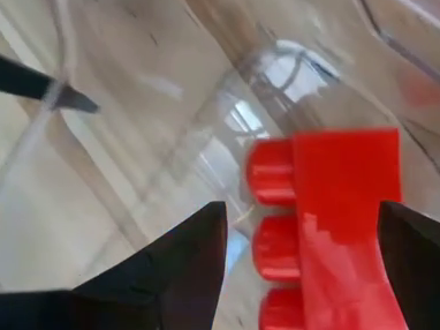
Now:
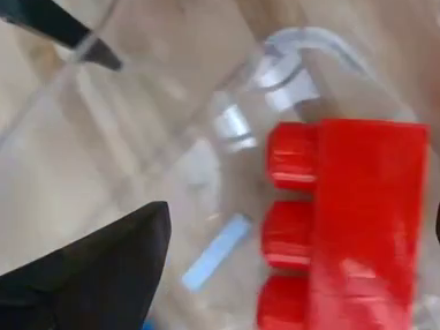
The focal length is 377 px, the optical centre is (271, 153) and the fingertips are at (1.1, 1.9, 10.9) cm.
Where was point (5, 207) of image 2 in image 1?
[19, 243]
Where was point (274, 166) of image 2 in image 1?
[256, 185]
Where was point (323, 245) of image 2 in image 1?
[309, 256]
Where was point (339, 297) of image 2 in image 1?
[330, 304]
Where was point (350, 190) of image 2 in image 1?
[329, 203]
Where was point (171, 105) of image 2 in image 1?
[157, 135]
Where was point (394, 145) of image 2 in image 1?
[366, 152]
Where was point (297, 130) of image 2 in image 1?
[273, 149]
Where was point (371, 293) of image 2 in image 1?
[358, 298]
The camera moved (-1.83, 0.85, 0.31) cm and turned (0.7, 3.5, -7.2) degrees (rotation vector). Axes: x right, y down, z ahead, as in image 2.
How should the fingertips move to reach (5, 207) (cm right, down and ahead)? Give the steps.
Same point in image 1: (19, 243)
Lens distortion: small
Without the rotation = (19, 243) rotated by (-0.7, -3.5, 7.2) degrees = (-27, 217)
Parallax in x = -27 - 5 = -32 px
Pixels from centre = -27 - 271 = -298 px
Depth = (focal length · move right - pixels from centre · move ahead) / parallax = (377 · (-1.83) - (-298) · 0.31) / (-32) = (-689.91 - (-92.38)) / (-32) = -597.53 / (-32) = 18.7 cm
Right of the camera ≈ -13.4 cm
Down from the camera ≈ 2.7 cm
Offset = (right, down, depth) - fingertips = (-13.4, 2.7, 18.7) - (1.1, 1.9, 10.9) = (-14.5, 0.8, 7.8) cm
Between the fingers? no
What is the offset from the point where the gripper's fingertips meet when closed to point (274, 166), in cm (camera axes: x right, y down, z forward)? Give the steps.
Same point in image 1: (256, 185)
Lens distortion: small
Without the rotation = (256, 185) rotated by (-0.7, -3.5, 7.2) degrees = (229, 186)
Parallax in x = 229 - 274 = -45 px
Pixels from centre = 229 - 271 = -42 px
Depth = (focal length · move right - pixels from centre · move ahead) / parallax = (377 · (-1.83) - (-42) · 0.31) / (-45) = (-689.91 - (-13.02)) / (-45) = -676.89 / (-45) = 15.0 cm
Right of the camera = (x - centre x) · depth / focal length = (274 - 271) · 15.0 / 377 = 0.1 cm
Down from the camera = (y - centre y) · depth / focal length = (166 - 153) · 15.0 / 377 = 0.5 cm
Offset = (right, down, depth) - fingertips = (0.1, 0.5, 15.0) - (1.1, 1.9, 10.9) = (-1.0, -1.4, 4.1) cm
Between the fingers? no
